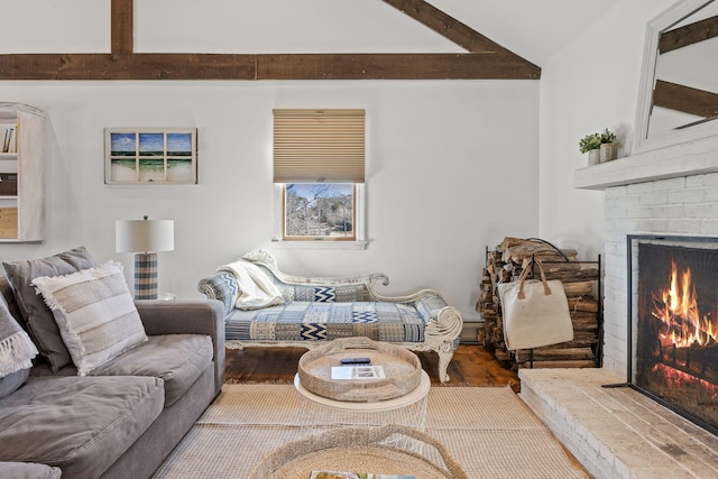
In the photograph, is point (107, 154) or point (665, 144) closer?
point (665, 144)

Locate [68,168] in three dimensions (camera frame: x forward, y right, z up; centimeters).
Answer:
(395, -265, 65)

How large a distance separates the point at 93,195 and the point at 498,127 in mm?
3751

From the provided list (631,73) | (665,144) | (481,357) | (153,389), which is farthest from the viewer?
(481,357)

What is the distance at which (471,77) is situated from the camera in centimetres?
390

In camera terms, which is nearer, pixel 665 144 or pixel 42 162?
pixel 665 144

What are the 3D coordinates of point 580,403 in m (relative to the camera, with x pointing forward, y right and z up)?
(2.12, 1.08, -0.80)

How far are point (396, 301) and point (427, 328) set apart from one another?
0.77 metres

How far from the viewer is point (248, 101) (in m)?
3.95

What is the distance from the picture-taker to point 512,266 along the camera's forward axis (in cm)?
314

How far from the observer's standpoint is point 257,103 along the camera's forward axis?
3.94 meters

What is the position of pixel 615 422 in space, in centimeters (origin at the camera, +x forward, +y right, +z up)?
(192, 114, -81)

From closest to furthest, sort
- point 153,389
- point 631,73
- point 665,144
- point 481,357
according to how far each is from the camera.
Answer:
point 153,389 < point 665,144 < point 631,73 < point 481,357

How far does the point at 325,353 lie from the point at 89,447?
1.12 m

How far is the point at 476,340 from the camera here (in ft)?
12.8

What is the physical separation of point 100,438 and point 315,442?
673mm

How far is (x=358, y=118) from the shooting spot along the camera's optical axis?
12.8 feet

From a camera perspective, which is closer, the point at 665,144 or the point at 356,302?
the point at 665,144

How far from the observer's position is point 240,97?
3947mm

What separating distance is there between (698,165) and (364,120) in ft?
8.73

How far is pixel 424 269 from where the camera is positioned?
156 inches

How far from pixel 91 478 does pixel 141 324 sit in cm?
111

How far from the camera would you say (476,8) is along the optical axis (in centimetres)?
356
